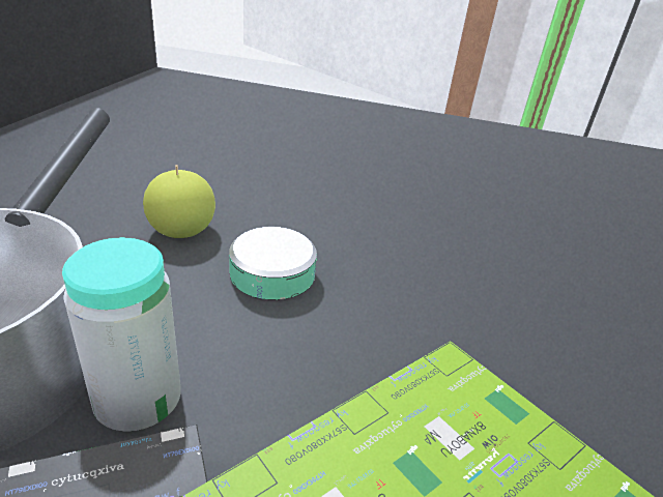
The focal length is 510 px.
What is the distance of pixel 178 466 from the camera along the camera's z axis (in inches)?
11.23

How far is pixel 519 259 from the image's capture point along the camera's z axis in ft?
1.898

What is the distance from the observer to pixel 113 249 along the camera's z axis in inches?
12.17

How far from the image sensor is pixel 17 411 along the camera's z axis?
1.033 feet

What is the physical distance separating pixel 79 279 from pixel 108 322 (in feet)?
0.098

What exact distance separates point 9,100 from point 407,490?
82.7cm

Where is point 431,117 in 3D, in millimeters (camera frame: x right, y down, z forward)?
(185, -245, 965)

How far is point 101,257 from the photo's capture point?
0.987 feet

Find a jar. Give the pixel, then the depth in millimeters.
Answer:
(123,331), 291 millimeters

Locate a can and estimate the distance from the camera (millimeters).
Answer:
(272,263), 468 millimeters

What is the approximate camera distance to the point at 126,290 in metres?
0.280

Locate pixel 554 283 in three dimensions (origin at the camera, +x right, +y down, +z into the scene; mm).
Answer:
(232, 36, 546)

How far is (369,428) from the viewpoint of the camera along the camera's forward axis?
0.997 ft

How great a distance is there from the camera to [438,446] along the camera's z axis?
0.298 metres

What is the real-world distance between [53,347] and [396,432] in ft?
0.738

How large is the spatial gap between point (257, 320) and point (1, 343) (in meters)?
0.210
